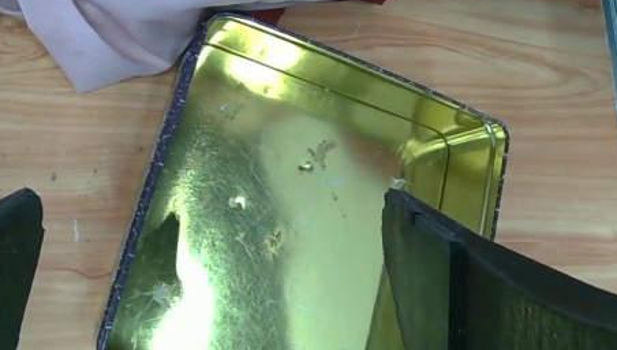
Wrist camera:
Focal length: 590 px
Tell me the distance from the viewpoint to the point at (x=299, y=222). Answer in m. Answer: About 0.325m.
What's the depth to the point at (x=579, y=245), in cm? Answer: About 40.0cm.
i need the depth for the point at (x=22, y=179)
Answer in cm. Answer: About 27.2cm.
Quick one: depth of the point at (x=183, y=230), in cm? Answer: About 29.9cm.
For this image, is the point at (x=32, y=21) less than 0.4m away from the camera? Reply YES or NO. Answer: YES.
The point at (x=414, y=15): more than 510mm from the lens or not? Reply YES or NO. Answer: NO.
